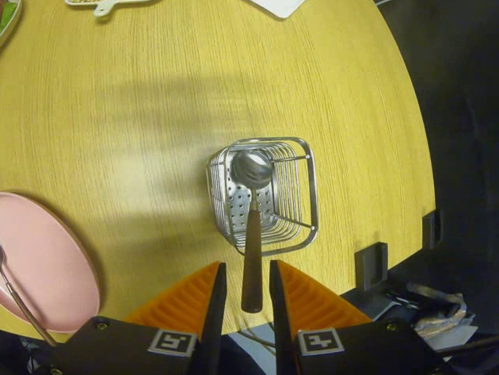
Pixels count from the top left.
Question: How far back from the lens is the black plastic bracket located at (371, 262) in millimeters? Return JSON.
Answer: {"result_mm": 361}

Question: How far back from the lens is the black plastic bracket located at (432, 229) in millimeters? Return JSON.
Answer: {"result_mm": 430}

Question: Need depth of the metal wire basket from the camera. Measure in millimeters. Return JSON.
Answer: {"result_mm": 303}

